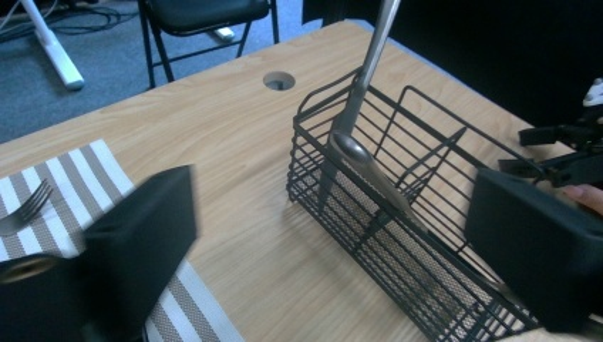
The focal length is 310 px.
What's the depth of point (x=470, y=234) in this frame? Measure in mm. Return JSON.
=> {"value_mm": 90}
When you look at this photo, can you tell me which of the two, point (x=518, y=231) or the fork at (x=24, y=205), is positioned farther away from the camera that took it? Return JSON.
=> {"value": "fork at (x=24, y=205)"}
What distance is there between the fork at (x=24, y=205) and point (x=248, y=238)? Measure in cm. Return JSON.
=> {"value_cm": 21.8}
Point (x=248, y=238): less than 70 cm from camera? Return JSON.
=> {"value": true}
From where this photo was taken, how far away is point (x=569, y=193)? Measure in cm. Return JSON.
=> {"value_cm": 34.6}
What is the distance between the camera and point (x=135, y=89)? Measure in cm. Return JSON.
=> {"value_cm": 136.6}
